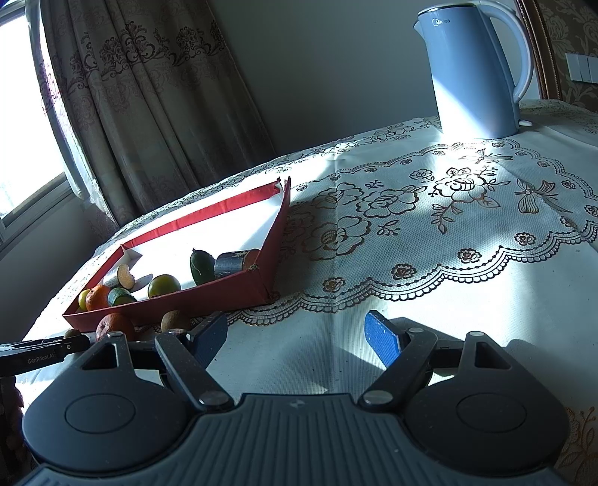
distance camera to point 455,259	0.179 m
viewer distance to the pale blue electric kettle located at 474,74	0.298 m
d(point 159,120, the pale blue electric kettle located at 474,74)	0.976 m
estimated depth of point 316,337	0.170 m
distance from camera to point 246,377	0.162 m
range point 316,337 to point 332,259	0.082 m
